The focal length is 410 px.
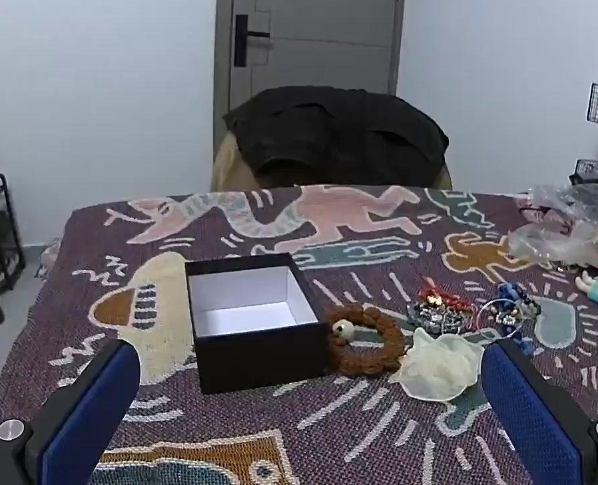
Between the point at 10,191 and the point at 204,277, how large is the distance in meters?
1.763

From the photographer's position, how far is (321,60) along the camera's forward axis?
5.777 feet

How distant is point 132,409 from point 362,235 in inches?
15.86

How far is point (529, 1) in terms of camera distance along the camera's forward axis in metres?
0.999

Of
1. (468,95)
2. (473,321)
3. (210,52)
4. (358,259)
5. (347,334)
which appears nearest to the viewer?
(347,334)

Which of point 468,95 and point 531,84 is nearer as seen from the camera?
point 531,84

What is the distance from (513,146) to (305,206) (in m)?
0.960

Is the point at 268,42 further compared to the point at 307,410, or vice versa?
the point at 268,42

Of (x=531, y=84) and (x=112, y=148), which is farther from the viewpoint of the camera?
(x=112, y=148)

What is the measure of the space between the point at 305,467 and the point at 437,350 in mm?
151

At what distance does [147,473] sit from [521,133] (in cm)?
135.5

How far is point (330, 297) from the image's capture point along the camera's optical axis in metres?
0.446

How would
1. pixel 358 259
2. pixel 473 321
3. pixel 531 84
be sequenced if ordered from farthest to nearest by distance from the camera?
pixel 531 84 → pixel 358 259 → pixel 473 321

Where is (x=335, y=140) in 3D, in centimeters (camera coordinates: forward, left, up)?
(85.1, -7.8, 21.6)

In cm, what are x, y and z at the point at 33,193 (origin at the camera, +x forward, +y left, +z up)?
(163.0, 125.0, 21.2)

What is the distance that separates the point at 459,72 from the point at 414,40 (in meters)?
0.380

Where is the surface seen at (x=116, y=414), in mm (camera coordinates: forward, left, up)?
(91, 46, -44)

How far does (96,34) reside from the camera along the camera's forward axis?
4.669 ft

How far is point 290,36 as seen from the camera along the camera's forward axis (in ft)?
5.465

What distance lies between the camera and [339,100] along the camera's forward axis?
0.878m

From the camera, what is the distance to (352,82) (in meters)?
1.851

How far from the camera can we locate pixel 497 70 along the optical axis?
122.6cm

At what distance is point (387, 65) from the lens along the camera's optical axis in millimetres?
1858
